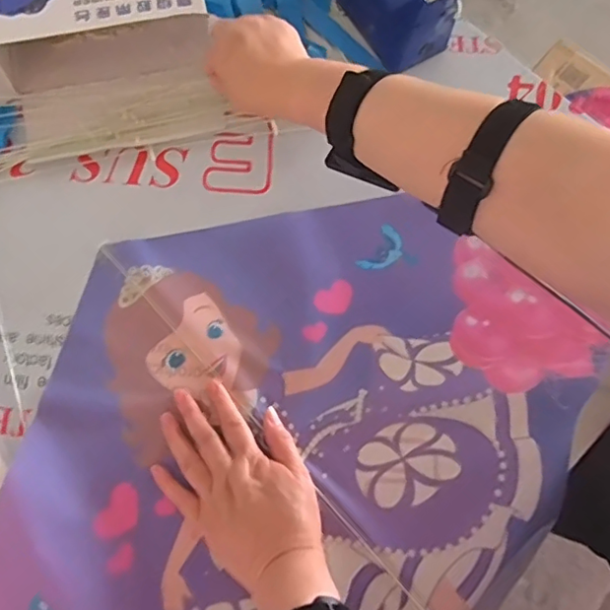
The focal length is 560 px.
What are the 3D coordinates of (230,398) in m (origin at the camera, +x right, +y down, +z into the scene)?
(-0.066, 0.079, 0.490)

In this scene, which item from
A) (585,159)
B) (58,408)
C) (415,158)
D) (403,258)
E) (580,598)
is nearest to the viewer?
(585,159)

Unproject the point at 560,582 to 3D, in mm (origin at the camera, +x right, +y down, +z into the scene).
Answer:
(361, 392, 883)

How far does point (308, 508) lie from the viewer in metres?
0.45

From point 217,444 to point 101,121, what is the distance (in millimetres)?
334

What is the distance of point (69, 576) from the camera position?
44.3cm

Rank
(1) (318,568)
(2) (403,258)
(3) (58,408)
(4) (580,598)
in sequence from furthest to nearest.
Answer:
(4) (580,598) > (2) (403,258) > (3) (58,408) > (1) (318,568)

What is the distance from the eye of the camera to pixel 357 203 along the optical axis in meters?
0.54

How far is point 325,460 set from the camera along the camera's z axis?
0.49 metres

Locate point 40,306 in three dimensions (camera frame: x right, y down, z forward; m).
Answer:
(-0.247, 0.001, 0.504)

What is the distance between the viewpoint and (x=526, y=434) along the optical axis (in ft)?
1.67

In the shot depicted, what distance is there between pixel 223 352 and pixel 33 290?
0.618ft

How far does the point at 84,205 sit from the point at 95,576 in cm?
32.4

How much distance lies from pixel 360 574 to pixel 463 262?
0.28 m

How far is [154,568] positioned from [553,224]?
1.280 ft

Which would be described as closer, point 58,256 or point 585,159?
point 585,159

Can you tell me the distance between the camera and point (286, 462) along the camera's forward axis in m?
0.47

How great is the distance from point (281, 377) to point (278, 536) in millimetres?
127

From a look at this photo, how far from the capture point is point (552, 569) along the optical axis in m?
0.89

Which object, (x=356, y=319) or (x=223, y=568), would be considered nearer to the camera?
(x=223, y=568)

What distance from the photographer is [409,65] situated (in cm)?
58.9

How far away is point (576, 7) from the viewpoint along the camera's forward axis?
116.9 centimetres

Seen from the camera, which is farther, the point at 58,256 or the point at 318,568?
the point at 58,256
